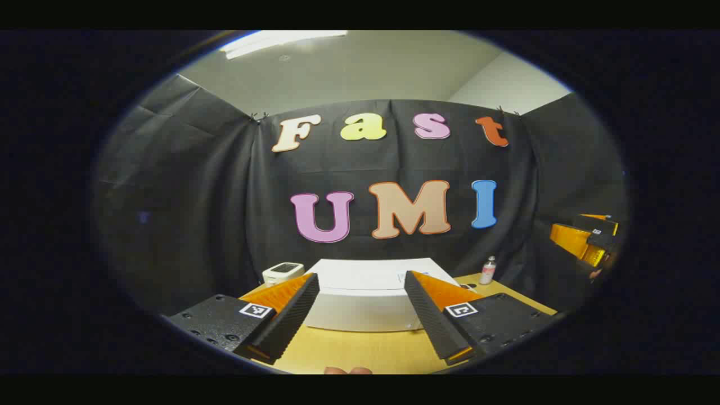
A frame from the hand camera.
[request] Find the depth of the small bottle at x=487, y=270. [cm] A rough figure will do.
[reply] 52 centimeters.
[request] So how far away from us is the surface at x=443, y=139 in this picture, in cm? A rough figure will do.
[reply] 70 centimeters.
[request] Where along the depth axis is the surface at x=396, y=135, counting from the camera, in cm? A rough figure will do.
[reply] 72 centimeters.
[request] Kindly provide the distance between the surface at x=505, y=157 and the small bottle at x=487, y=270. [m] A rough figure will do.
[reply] 0.64 meters.
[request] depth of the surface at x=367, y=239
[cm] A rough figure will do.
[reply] 71 centimeters.
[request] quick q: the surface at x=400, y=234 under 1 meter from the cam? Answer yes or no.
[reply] Yes.
